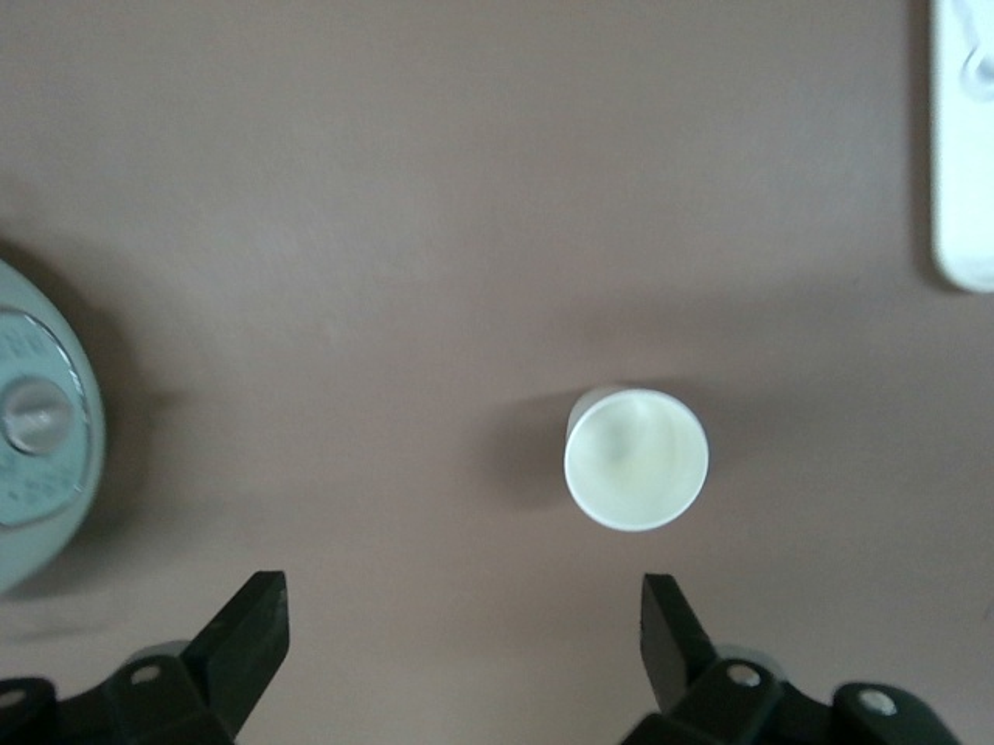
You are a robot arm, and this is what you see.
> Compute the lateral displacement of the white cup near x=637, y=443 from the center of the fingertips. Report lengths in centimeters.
10.1 cm right
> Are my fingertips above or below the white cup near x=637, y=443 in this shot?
below
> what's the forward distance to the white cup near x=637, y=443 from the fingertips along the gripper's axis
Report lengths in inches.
9.4 in
